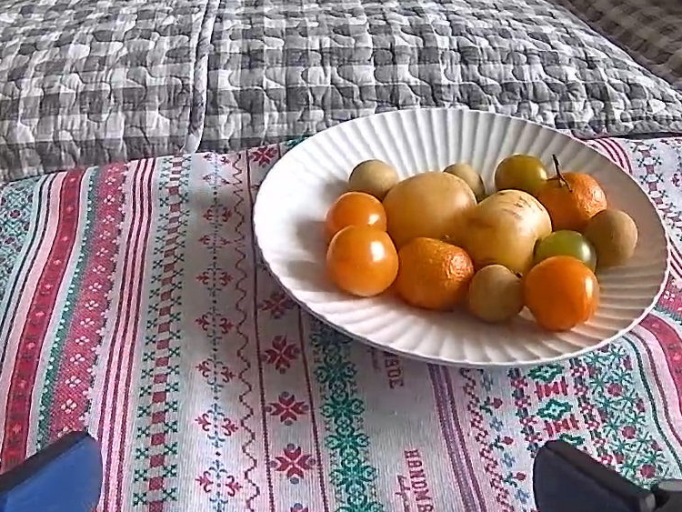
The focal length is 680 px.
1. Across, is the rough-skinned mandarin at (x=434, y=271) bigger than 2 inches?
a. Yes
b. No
b
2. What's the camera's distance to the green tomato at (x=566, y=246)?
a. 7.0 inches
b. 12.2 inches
b
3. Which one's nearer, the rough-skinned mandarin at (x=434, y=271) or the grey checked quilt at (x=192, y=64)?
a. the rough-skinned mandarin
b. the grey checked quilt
a
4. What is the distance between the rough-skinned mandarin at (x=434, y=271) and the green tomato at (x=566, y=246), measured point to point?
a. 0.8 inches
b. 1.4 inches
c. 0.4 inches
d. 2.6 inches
d
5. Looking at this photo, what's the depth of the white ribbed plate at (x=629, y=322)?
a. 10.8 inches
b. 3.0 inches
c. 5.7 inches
a
